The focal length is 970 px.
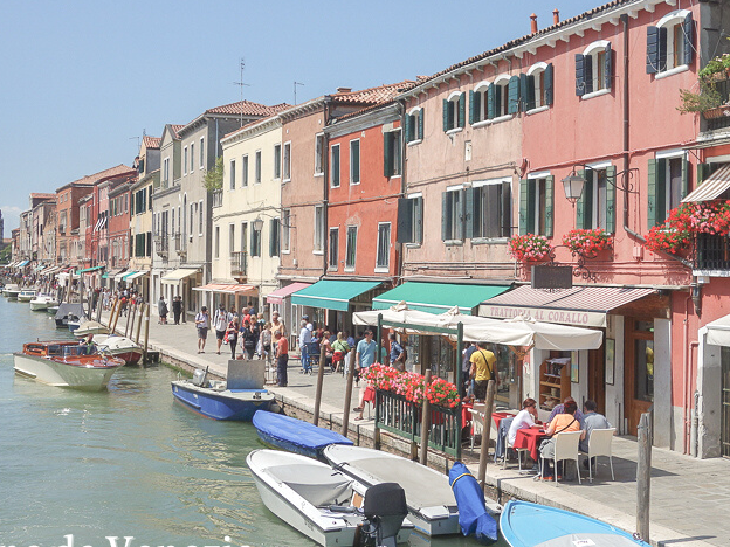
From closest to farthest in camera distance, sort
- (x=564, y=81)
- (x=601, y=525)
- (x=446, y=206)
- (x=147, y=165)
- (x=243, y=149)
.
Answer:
(x=601, y=525) → (x=564, y=81) → (x=446, y=206) → (x=243, y=149) → (x=147, y=165)

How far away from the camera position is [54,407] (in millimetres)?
27544

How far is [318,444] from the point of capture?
59.7 ft

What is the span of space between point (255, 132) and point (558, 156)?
22.5 meters

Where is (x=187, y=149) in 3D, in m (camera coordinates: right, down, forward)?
(-9.53, -6.74, 52.81)

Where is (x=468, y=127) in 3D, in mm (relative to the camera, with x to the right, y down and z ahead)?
(2541, -3568, 23609)

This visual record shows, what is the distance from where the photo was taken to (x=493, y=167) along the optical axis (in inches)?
881

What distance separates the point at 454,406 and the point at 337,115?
18.4m

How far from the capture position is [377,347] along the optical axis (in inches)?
960

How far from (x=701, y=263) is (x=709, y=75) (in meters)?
3.04

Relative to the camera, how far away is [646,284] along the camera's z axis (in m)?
16.9

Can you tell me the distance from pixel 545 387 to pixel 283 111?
19.5 metres

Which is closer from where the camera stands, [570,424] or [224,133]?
[570,424]

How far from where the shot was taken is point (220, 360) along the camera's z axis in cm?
3262

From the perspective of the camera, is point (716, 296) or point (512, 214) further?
point (512, 214)

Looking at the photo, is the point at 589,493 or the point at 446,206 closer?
the point at 589,493

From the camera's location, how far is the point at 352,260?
30807 millimetres

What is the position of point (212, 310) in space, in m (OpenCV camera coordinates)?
(-7.63, 1.83, 49.36)

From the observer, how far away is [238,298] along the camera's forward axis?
143 feet

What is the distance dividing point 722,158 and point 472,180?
855 centimetres

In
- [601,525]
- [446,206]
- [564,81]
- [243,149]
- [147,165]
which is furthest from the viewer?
[147,165]

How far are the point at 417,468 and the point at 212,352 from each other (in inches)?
837

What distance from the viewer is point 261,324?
34536mm
